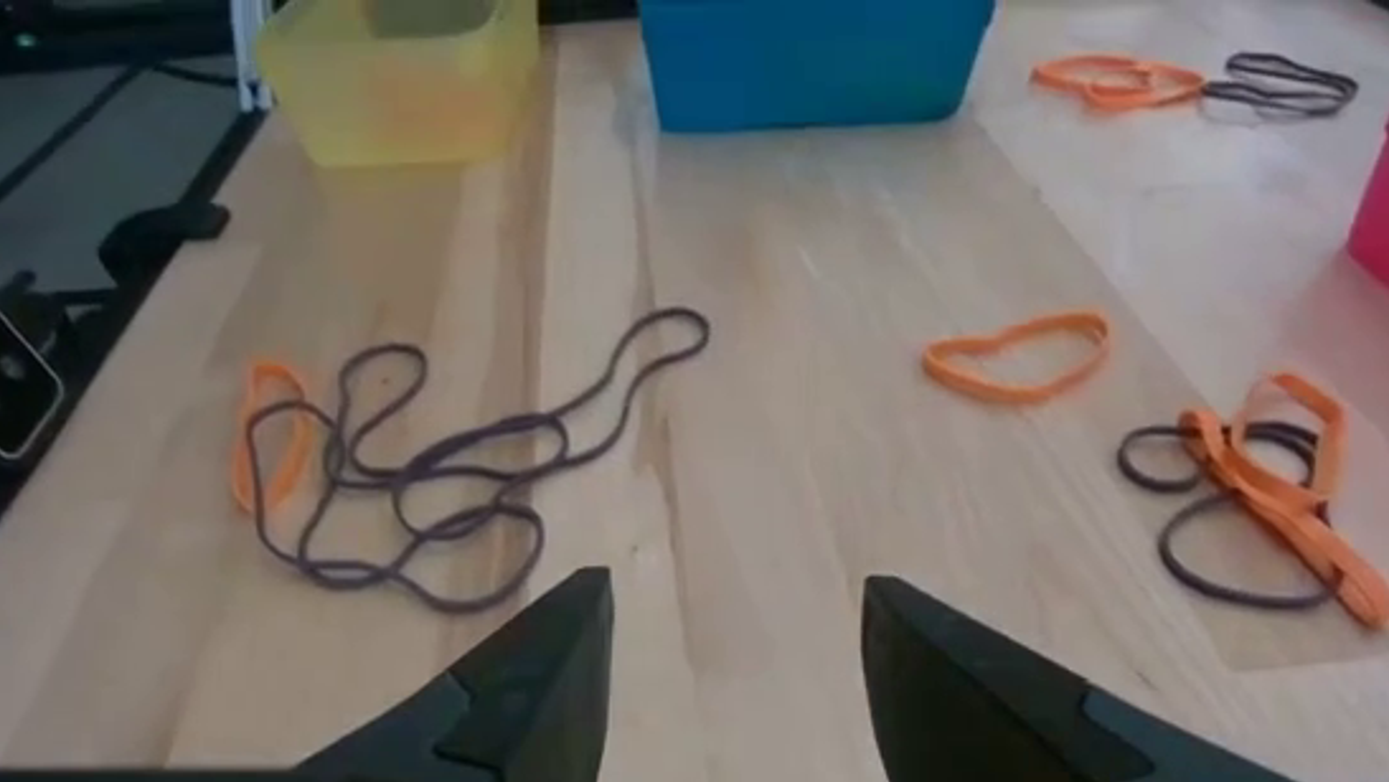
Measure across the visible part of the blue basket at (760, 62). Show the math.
True span: about 16.6 cm
Opposite edges: (651, 66), (971, 66)
Span in the image = 971 - 651 = 320 px
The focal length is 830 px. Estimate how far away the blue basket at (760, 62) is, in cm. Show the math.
Distance from the camera = focal length * true span / span in the image = 830 * 16.6 / 320 = 43.1 cm
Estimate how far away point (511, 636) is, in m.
0.083
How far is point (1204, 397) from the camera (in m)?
0.283
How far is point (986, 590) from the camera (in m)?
0.233
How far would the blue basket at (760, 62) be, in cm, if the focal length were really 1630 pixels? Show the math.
Distance from the camera = focal length * true span / span in the image = 1630 * 16.6 / 320 = 84.6 cm
